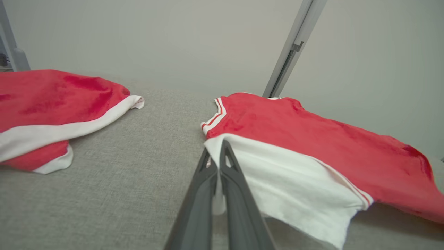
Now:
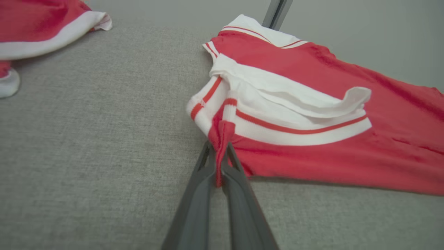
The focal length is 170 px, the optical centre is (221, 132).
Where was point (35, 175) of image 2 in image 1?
[81, 241]
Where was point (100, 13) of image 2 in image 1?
[137, 97]
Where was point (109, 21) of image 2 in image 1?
[142, 101]
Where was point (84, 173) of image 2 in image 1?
[118, 241]
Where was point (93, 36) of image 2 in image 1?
[130, 114]
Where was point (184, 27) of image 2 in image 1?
[199, 103]
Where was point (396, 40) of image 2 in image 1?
[387, 105]
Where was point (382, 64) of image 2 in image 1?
[377, 125]
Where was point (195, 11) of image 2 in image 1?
[208, 78]
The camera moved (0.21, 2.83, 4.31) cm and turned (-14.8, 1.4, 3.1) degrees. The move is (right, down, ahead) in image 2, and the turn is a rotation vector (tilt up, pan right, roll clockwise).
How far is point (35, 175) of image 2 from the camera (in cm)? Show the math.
In image 1: (81, 241)
Lens distortion: too large to triangulate
Depth ≈ 8.8 cm
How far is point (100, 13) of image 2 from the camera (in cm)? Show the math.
In image 1: (137, 97)
Lens distortion: too large to triangulate
Depth ≈ 18.7 cm
